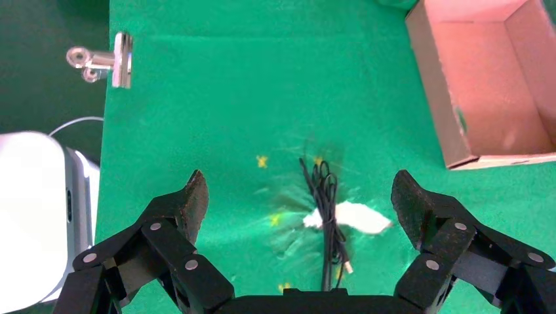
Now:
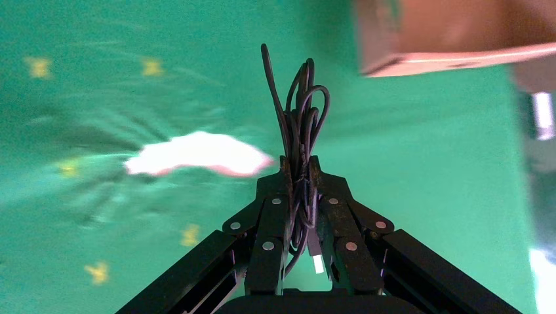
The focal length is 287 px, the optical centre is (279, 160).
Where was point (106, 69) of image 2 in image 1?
[295, 163]
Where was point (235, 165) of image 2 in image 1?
[368, 224]
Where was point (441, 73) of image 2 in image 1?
[503, 167]
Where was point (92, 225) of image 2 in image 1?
[284, 257]
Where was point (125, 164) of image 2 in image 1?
[302, 220]
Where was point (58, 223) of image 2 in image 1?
[265, 253]
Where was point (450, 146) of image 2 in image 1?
[521, 221]
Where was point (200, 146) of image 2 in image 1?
[346, 211]
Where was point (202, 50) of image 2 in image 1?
[346, 153]
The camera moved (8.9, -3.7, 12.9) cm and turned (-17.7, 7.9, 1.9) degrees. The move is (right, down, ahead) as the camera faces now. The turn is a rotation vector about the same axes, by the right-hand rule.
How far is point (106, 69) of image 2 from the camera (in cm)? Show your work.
Match in image 1: (295, 163)
Lens distortion: small
Corrected for the turn = (295, 163) rotated by (17.7, -7.9, -1.9) degrees = (253, 72)
Parallax in x = 253 - 106 = 147 px
Pixels from centre = 253 - 279 = -26 px
Depth = (focal length · move right - pixels from centre · move ahead) / parallax = (287 · 8.9 - (-26) · 12.9) / 147 = (2554.3 - (-335.4)) / 147 = 2889.7 / 147 = 19.7 cm
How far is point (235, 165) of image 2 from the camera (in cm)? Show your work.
Match in image 1: (368, 224)
Lens distortion: small
Corrected for the turn = (368, 224) rotated by (17.7, -7.9, -1.9) degrees = (325, 131)
Parallax in x = 325 - 235 = 90 px
Pixels from centre = 325 - 279 = 46 px
Depth = (focal length · move right - pixels from centre · move ahead) / parallax = (287 · 8.9 - 46 · 12.9) / 90 = (2554.3 - 593.4) / 90 = 1960.9 / 90 = 21.8 cm
